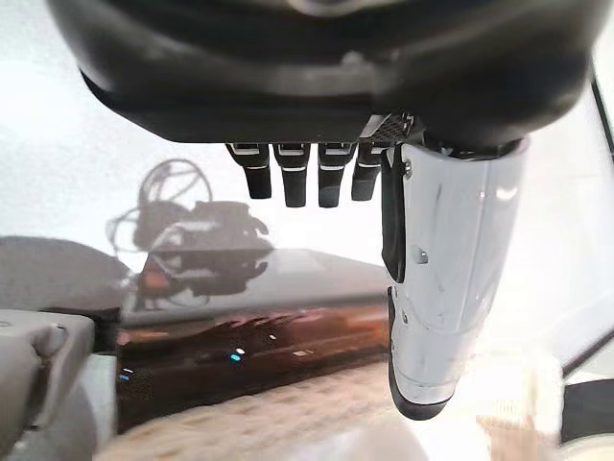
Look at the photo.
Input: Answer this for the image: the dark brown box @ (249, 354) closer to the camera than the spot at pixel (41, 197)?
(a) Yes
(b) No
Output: (a) Yes
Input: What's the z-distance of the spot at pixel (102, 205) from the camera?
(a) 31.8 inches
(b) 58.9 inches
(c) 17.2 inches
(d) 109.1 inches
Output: (c) 17.2 inches
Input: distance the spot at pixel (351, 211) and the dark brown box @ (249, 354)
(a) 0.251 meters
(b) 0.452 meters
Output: (b) 0.452 meters
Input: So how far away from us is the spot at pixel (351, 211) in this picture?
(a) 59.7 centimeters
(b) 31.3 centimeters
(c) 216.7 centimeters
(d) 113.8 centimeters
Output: (a) 59.7 centimeters
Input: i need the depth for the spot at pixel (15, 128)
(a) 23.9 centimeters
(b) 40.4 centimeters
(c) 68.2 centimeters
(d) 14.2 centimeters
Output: (b) 40.4 centimeters
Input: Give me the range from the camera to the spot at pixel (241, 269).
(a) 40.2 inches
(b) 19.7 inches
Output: (b) 19.7 inches
